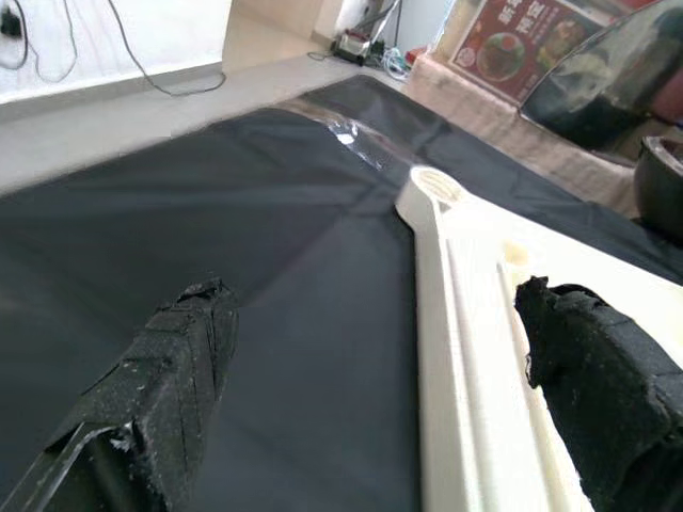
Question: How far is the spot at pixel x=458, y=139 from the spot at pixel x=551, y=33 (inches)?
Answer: 14.8in

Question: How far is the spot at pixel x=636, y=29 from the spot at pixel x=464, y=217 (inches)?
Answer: 25.8in

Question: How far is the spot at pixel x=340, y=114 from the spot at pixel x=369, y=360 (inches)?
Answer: 12.0in

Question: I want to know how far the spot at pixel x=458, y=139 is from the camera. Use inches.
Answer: 21.9in

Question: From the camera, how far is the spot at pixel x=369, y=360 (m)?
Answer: 0.236m

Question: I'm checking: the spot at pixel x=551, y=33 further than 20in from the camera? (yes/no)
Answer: yes

